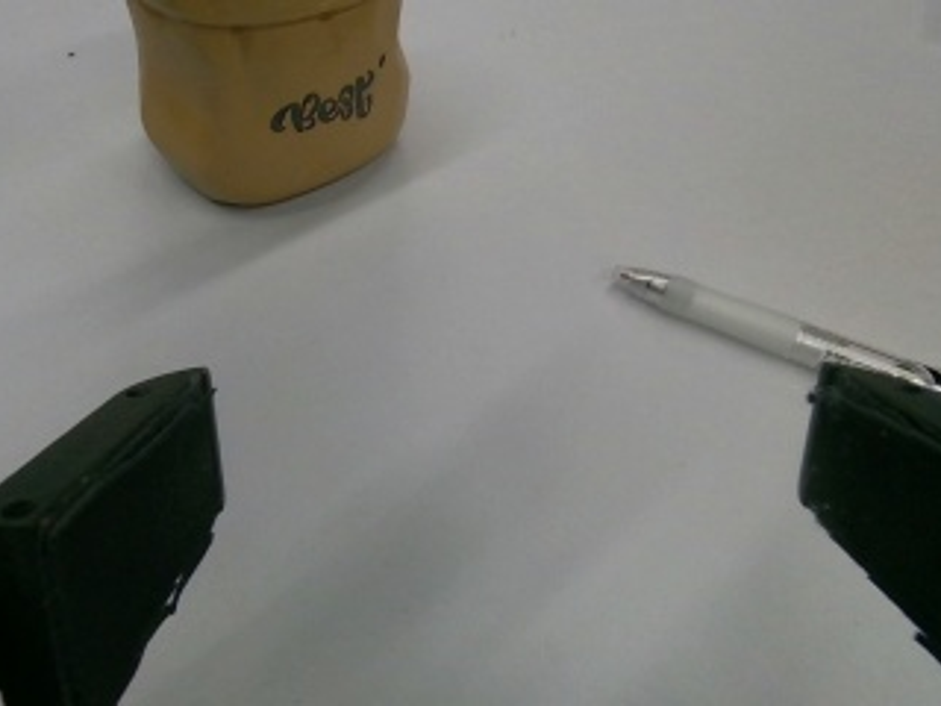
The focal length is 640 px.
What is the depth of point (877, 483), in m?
0.077
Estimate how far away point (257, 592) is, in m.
0.144
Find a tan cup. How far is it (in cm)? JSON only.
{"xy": [272, 75], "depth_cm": 16.8}
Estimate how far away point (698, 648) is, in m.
0.143
